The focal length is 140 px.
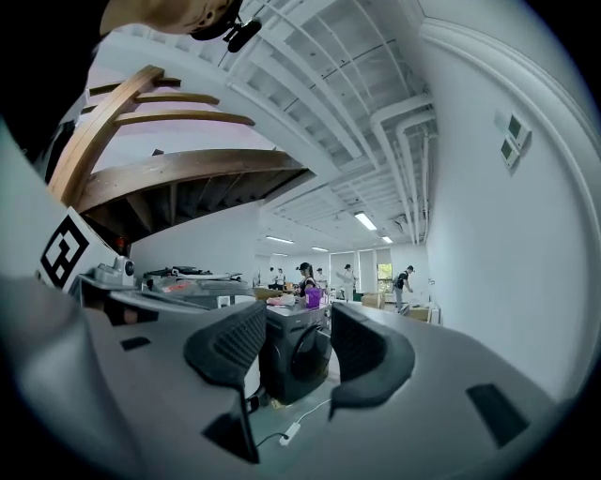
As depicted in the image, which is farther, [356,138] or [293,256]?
[293,256]

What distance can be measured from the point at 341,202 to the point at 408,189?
121.3 centimetres

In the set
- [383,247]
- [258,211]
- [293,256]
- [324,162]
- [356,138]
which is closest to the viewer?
[356,138]

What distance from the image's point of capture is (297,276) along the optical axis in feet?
15.271

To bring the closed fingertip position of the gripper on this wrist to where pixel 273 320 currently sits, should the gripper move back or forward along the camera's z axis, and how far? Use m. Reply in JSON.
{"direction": "forward", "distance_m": 0.838}

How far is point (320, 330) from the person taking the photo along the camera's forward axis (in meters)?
1.081

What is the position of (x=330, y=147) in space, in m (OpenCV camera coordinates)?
(0.353, -1.024, 1.526)

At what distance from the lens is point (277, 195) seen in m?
2.297

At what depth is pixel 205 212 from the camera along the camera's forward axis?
172.2 centimetres

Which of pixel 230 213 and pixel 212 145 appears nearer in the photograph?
pixel 212 145

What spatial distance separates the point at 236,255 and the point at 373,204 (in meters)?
2.696

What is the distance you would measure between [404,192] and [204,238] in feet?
9.257

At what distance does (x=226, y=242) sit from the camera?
2.007 metres

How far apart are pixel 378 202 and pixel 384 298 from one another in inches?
141.82

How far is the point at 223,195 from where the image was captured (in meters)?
1.401

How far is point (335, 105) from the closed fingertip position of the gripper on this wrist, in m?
1.205

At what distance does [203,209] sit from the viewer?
5.586 ft

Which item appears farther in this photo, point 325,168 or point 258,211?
point 258,211

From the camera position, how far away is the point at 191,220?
64.34 inches

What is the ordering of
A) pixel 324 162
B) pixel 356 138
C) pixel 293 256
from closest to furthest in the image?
pixel 356 138 → pixel 324 162 → pixel 293 256

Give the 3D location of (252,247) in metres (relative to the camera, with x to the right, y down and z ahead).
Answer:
(-0.818, 0.243, 2.341)

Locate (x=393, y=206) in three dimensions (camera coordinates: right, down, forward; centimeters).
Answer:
(194.9, -56.3, 263.5)

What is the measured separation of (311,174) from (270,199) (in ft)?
3.011

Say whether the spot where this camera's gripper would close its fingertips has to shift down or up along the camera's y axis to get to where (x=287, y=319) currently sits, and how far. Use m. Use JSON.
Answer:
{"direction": "down", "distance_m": 0.532}

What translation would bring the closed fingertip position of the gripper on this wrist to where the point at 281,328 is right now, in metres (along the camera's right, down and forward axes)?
(-0.127, 0.615, 0.781)

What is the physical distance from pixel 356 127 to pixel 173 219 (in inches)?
80.31

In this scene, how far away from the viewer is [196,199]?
115.7cm
